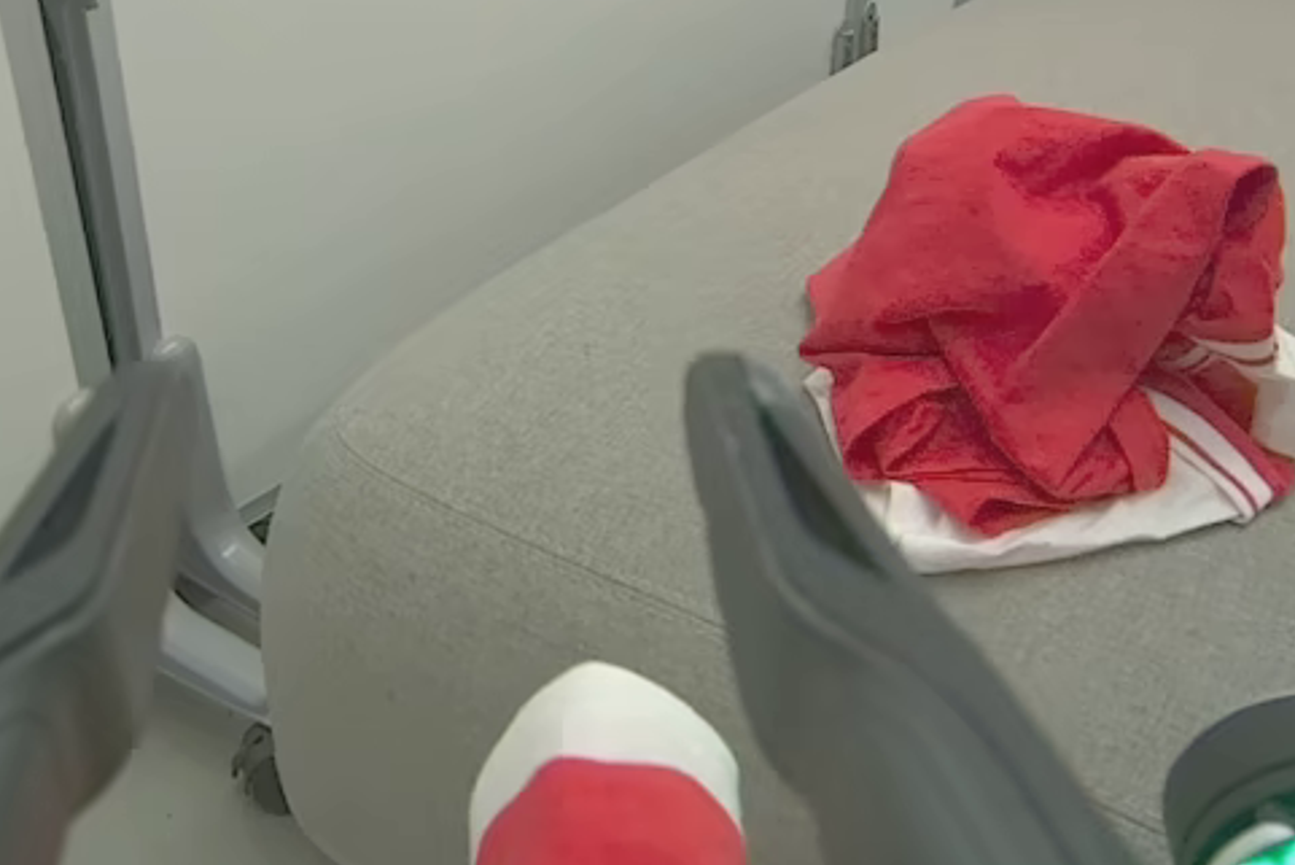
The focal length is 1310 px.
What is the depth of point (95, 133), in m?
0.791
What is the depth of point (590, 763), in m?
0.170
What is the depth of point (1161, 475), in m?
0.455
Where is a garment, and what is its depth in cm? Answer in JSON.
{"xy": [1070, 389], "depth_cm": 45.7}
